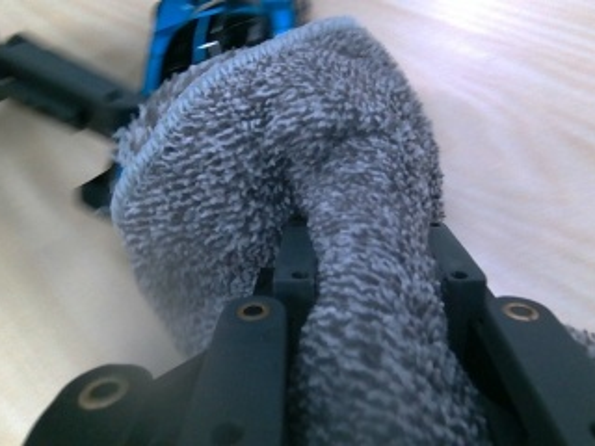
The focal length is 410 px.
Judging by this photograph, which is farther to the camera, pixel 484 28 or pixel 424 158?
pixel 484 28

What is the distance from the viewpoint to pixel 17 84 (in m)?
0.11

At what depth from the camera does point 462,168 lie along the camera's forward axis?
132 millimetres

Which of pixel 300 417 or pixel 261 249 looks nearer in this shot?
pixel 300 417

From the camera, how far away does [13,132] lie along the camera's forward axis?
20.7cm

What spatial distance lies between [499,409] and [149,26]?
0.24m

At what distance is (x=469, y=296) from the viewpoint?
7.1 cm

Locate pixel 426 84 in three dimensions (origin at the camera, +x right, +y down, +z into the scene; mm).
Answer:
(50, -54, 153)

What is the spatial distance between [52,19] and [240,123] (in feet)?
0.78

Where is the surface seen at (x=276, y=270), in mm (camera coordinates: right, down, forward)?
(-4, 9, 74)

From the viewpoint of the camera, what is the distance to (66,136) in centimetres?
19.5

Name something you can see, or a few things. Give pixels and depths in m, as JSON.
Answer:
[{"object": "car", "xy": [212, 28], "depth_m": 0.145}, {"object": "bunched grey terry cloth", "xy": [305, 168], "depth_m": 0.087}]

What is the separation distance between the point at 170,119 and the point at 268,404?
0.06 meters

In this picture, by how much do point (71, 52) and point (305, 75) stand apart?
199 millimetres

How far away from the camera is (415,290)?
69 mm

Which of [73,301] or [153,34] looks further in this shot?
[153,34]

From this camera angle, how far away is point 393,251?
73 mm

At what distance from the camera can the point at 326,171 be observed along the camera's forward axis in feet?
0.28
